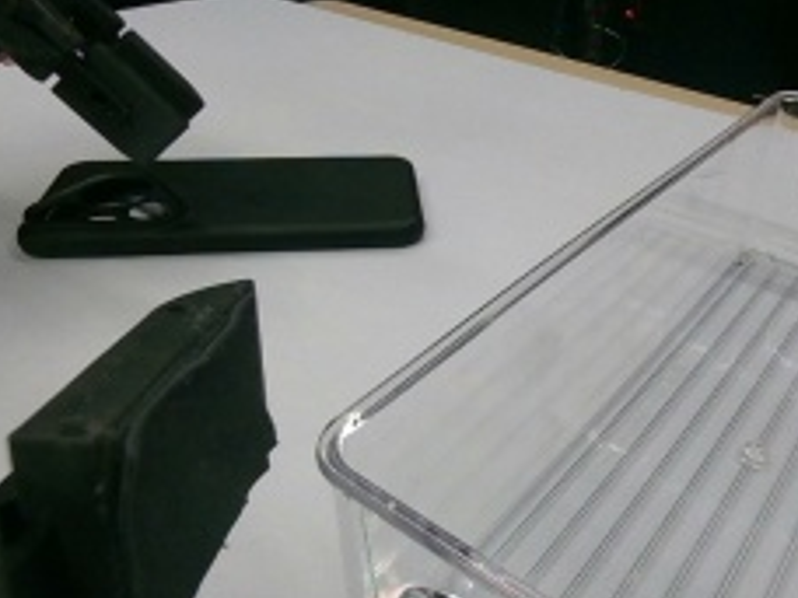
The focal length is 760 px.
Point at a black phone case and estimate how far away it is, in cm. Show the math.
Position in the image: (169, 208)
Opposite edges: (25, 211), (417, 202)
Apparent size = sqrt((417 - 25)**2 + (211 - 202)**2) = 392 px
Real size ~ 16.0 cm
Depth = focal length * real size / apparent size = 760 * 16.0 / 392 = 31.0 cm
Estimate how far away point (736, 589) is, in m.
0.188
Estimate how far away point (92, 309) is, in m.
0.276
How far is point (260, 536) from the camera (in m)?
0.196
